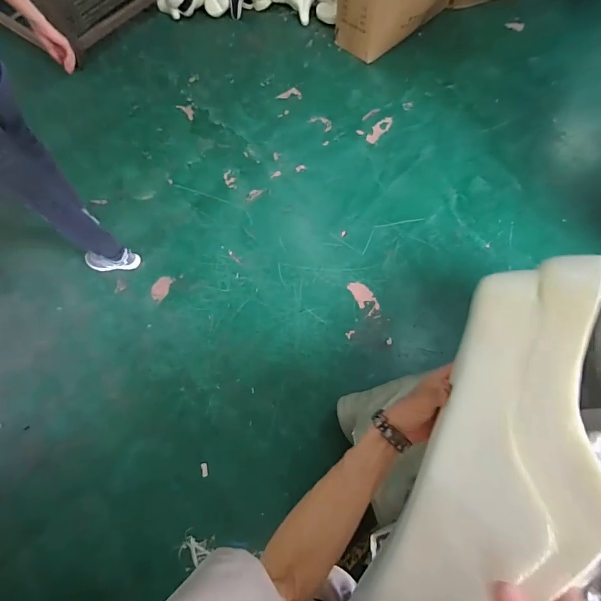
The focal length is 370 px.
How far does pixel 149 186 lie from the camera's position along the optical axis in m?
2.06

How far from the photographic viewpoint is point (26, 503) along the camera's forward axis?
4.711ft

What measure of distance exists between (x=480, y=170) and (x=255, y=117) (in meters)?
1.30

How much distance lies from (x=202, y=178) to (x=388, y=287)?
1169 millimetres

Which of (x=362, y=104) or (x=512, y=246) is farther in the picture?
(x=362, y=104)

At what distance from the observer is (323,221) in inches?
75.75

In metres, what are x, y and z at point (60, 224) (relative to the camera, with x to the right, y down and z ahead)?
(-0.962, -0.305, 1.514)

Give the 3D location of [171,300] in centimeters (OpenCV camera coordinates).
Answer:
(-61.5, 0.1, 177.2)

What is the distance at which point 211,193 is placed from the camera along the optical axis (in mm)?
2008

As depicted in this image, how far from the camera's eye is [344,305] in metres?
1.69

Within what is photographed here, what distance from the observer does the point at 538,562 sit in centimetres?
29.3

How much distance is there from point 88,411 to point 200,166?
1.37 meters

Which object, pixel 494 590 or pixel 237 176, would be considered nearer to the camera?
pixel 494 590

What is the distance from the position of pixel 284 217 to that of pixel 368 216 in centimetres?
43.1

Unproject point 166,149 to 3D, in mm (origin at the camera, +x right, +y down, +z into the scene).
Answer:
(-756, -853, 2151)

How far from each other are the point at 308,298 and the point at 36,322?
1.27 meters

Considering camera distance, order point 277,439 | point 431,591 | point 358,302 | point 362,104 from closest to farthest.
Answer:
point 431,591 < point 277,439 < point 358,302 < point 362,104

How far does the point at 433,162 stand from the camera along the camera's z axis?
203.7 centimetres

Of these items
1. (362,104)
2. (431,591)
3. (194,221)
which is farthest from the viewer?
(362,104)

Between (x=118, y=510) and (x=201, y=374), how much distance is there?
24.07 inches

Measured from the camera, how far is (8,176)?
1315 mm

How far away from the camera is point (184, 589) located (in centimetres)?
26.4

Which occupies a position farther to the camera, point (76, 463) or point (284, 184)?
point (284, 184)
